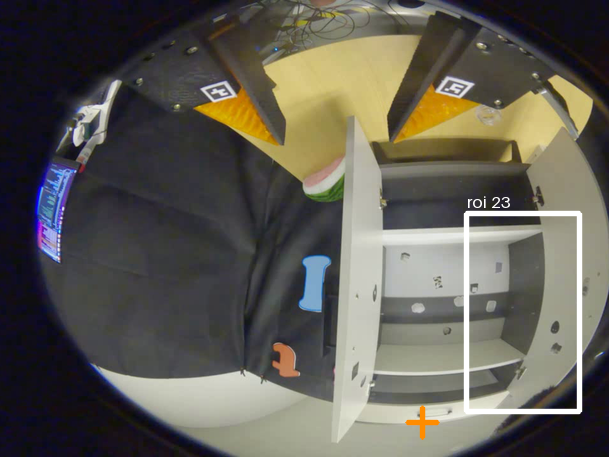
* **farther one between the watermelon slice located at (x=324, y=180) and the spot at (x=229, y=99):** The watermelon slice located at (x=324, y=180).
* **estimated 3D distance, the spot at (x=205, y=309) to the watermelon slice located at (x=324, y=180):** 38.3 inches.
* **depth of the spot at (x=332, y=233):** 38.7 inches.
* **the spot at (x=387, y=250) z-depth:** 27.5 inches.
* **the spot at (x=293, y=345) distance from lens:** 36.3 inches.
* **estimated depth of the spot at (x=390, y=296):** 25.6 inches.
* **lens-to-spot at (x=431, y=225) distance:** 26.3 inches.
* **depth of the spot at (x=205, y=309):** 37.1 inches.
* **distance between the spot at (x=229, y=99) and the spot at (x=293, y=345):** 45.4 inches.
